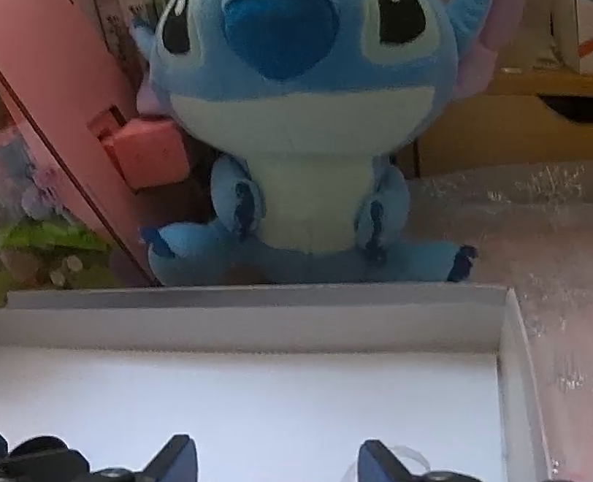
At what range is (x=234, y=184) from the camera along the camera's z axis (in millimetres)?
259

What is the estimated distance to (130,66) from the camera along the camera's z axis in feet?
1.12

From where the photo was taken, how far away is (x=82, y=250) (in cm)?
29.5

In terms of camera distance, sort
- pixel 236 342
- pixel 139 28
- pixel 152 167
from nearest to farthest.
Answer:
pixel 236 342
pixel 152 167
pixel 139 28

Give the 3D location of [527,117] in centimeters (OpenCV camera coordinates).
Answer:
(14.3, -8.1, 31.4)

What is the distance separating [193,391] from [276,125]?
0.12 meters

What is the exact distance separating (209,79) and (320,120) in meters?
0.05

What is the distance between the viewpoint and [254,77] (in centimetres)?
22.2

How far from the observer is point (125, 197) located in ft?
0.97

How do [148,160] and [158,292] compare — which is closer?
[158,292]

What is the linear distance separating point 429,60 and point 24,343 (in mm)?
256

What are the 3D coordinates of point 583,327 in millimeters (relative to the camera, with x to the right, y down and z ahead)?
(134, 36, 226)

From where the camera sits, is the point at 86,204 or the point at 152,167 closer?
the point at 86,204

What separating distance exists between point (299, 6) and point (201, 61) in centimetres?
5.1

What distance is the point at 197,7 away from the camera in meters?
0.22

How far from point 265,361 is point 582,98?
25.7 cm

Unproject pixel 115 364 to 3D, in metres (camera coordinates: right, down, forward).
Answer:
(-0.089, 0.059, 0.252)

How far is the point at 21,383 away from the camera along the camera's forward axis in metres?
0.25

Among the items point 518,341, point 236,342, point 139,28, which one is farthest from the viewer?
point 139,28

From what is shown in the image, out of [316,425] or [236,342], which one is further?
[236,342]

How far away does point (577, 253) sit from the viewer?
0.27 metres

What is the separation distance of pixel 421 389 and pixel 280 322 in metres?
0.07

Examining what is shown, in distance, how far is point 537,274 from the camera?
265mm
